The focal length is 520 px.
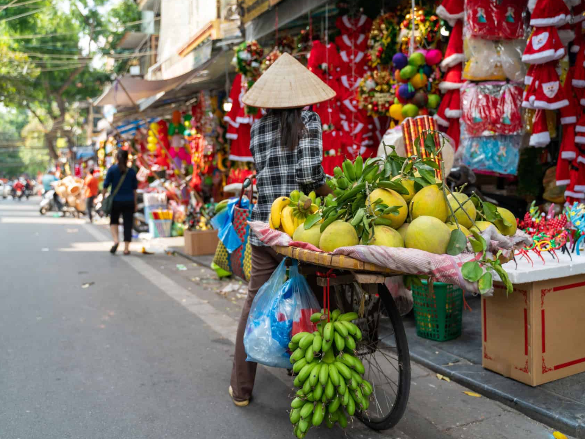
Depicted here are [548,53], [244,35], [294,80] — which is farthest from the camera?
[244,35]

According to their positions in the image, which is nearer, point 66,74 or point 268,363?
point 268,363

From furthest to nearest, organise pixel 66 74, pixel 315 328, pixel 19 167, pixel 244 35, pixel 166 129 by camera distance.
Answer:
pixel 19 167 > pixel 66 74 > pixel 166 129 > pixel 244 35 > pixel 315 328

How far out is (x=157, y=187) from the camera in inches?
530

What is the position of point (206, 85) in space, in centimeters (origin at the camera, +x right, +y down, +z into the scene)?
(-185, -287, 1115)

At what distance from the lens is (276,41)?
7.48 m

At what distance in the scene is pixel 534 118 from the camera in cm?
451

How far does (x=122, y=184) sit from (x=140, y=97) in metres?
2.43

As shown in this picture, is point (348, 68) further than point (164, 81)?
No

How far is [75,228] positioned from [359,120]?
11.5 meters

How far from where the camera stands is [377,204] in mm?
2352

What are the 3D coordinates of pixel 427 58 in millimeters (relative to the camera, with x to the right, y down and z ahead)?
(1420, -1684, 5442)

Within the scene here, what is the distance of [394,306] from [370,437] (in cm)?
75

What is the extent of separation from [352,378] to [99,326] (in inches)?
134

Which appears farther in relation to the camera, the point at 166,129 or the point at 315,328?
the point at 166,129

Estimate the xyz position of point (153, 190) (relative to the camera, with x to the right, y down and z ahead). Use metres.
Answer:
(-3.59, -0.75, 13.49)

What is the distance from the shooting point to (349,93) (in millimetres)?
6796

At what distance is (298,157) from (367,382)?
1.39m

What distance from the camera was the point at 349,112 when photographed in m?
6.76

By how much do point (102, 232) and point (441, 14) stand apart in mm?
11726

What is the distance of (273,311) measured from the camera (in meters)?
2.80

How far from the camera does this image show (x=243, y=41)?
8418 millimetres

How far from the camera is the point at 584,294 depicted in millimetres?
3560
